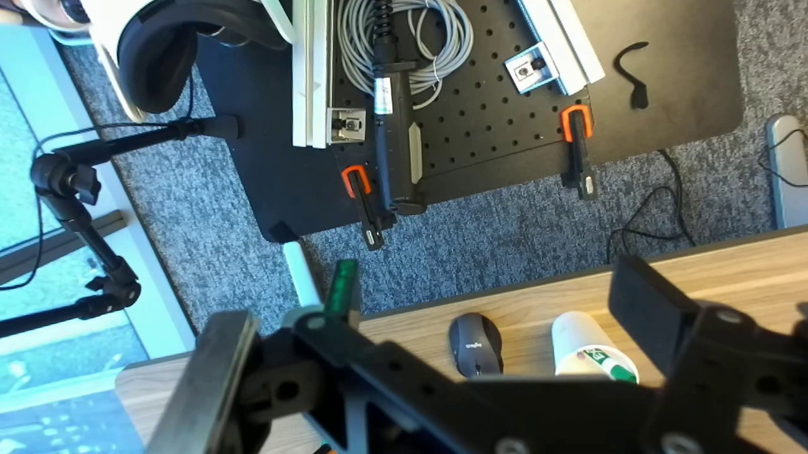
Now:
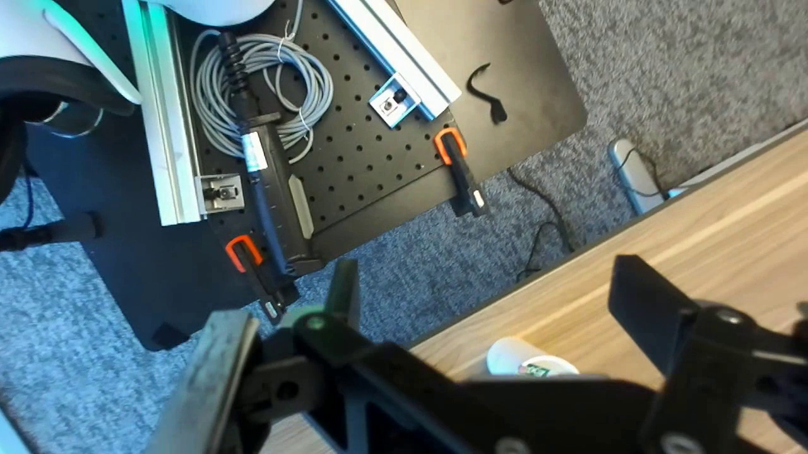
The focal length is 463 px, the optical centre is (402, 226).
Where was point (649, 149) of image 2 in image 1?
out of view
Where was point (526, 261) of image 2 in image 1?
[626, 220]
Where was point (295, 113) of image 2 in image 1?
[429, 61]
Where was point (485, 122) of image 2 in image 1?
[622, 104]
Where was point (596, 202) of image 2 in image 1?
[729, 178]
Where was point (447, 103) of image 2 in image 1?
[585, 82]
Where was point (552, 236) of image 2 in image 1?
[664, 202]
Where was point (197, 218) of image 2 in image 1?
[323, 145]
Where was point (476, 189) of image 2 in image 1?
[589, 175]
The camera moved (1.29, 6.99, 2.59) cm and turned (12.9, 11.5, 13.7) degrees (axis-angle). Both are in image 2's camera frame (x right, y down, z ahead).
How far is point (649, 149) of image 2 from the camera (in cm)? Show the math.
Match in image 1: out of view, so can't triangulate
Estimated depth ~ 140.0 cm
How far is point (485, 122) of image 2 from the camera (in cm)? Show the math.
Match in image 1: (622, 104)
Lens distortion: small
Without the rotation = (622, 104) rotated by (-12.9, -11.5, -13.7) degrees = (492, 182)
Shift in y = 182 - 122 = 60 px
Pixels from centre = 182 - 226 = -44 px
Depth = (focal length * move down - pixels from centre * move ahead) / shift = (463 * 6.99 - (-44) * 2.59) / 60 = (3236.37 - (-113.96)) / 60 = 3350.33 / 60 = 55.8 cm
